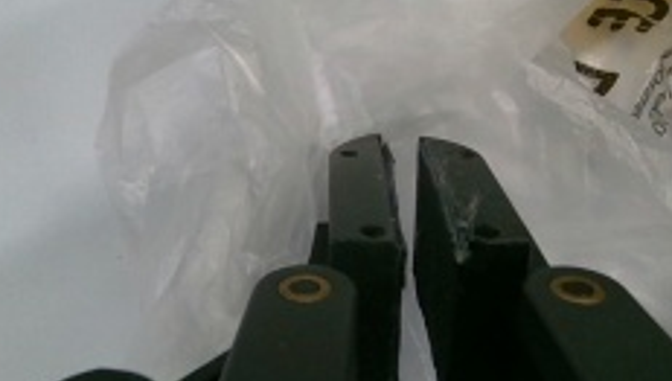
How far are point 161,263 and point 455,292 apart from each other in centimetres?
4.0

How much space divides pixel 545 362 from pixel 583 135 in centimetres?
7.7

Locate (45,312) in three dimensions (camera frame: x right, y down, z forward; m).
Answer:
(-0.042, 0.018, 0.092)

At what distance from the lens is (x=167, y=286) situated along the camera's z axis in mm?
86

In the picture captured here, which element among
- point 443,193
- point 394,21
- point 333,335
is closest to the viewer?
point 333,335

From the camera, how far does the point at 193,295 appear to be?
3.44 inches

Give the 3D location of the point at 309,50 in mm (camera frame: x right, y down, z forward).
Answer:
(-5, -24, 110)

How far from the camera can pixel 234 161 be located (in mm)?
97

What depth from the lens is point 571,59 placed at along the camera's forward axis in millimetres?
139

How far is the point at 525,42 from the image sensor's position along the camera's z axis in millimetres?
134

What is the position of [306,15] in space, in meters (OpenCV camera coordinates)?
(-0.005, -0.031, 0.113)

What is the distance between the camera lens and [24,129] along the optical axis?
0.101m

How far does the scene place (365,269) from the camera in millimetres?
78

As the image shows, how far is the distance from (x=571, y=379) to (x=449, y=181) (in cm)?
3.4

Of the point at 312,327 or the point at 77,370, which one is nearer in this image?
the point at 312,327

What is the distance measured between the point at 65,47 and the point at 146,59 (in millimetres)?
18

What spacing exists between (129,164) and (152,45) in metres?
0.022

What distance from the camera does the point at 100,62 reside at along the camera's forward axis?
4.26 inches

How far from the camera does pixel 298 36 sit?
110 mm

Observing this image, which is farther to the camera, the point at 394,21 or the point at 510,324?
the point at 394,21

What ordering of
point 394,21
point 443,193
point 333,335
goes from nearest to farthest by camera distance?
point 333,335 → point 443,193 → point 394,21

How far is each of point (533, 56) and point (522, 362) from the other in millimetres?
80

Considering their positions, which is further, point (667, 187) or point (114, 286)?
point (667, 187)
